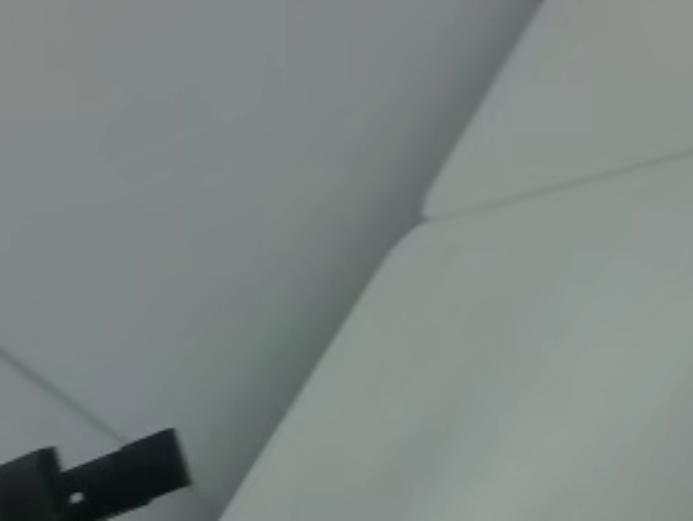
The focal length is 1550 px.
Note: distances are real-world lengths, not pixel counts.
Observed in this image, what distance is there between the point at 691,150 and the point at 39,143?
1.287 ft

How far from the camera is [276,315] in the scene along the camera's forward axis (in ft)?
3.24

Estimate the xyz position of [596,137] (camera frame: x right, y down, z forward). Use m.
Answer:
(0.129, -0.063, 0.822)

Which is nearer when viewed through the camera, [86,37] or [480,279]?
[480,279]

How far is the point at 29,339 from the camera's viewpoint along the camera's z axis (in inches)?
36.39

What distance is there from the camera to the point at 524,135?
0.91m

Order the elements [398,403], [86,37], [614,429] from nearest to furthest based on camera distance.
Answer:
1. [614,429]
2. [398,403]
3. [86,37]

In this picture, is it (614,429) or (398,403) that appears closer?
(614,429)

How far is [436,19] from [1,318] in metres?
0.34

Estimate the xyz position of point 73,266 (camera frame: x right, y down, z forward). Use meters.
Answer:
(-0.164, 0.004, 0.935)

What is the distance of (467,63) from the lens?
1.04 m

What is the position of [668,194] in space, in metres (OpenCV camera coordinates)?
(0.145, -0.029, 0.718)

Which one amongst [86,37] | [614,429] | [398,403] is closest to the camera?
[614,429]

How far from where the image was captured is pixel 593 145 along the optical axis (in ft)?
2.69

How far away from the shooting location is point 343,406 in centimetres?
86.3

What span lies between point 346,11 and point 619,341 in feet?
1.33

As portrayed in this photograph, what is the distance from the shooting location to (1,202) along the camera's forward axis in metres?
0.92

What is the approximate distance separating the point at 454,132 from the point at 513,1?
0.10 m

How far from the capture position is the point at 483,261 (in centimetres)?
83.9

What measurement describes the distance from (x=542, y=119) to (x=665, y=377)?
12.21 inches

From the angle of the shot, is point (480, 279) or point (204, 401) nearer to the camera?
point (480, 279)

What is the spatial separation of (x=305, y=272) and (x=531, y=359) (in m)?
0.30

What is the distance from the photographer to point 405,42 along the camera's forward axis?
3.347 ft
